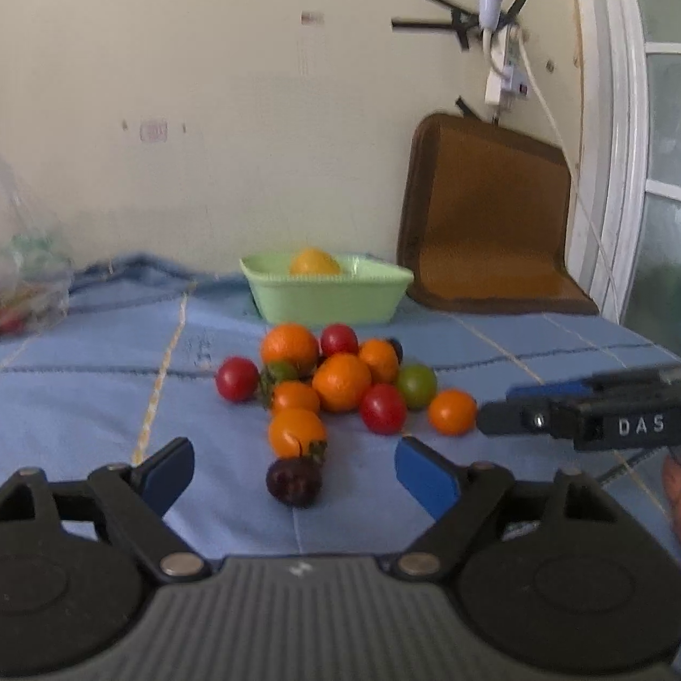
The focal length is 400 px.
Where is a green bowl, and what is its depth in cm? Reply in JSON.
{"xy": [327, 296], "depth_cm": 37.4}
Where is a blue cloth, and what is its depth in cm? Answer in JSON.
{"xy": [75, 401], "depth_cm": 24.4}
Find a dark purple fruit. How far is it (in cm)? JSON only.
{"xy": [293, 481], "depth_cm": 17.5}
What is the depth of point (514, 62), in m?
0.428
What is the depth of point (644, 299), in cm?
51.0
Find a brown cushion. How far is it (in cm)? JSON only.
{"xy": [487, 218], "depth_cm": 55.6}
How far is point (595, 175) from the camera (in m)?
0.551
